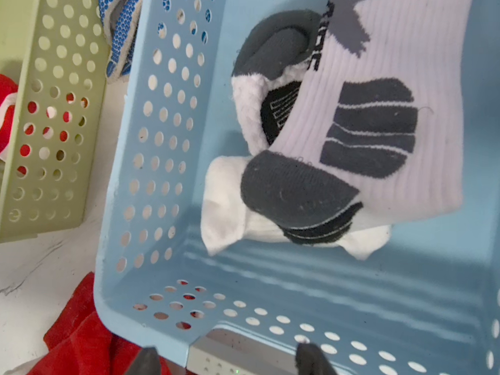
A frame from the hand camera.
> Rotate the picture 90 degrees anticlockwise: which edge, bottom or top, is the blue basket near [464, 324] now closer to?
top
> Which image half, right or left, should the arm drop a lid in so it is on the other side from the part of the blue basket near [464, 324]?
left
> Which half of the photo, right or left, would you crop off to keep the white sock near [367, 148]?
left
